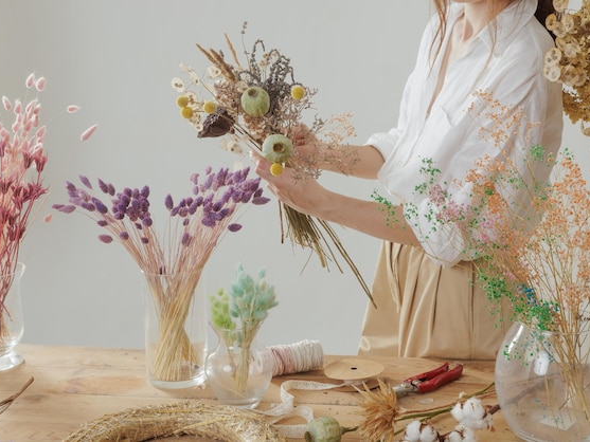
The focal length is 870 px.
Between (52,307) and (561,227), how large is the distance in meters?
3.07

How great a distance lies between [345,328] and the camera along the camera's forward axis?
3912mm

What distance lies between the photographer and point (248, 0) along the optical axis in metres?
3.64

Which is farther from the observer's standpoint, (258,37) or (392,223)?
(258,37)

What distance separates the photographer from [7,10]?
3.77 meters

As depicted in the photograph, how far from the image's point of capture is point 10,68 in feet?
12.6

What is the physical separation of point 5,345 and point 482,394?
1101 millimetres

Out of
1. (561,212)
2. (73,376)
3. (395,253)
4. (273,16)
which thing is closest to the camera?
(561,212)

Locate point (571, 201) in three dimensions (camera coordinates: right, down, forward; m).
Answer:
(0.48, -0.03, 1.52)

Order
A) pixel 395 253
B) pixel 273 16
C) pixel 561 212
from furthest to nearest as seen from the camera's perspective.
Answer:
pixel 273 16, pixel 395 253, pixel 561 212

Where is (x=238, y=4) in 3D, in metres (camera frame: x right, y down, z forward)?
(-0.24, -0.92, 3.66)

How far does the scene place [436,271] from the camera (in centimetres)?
230

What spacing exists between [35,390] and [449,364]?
3.12 feet

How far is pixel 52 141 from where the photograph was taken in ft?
12.7

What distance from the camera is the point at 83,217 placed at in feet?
12.9

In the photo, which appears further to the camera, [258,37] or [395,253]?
[258,37]

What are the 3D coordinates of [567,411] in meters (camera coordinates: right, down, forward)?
(0.50, 0.35, 1.61)

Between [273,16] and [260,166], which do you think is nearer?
[260,166]

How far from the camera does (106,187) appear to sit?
1.87 metres

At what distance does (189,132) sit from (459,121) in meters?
1.91

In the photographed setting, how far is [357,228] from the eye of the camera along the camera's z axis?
2.29m

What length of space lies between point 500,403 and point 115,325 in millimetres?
2717

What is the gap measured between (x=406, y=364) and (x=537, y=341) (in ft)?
1.65
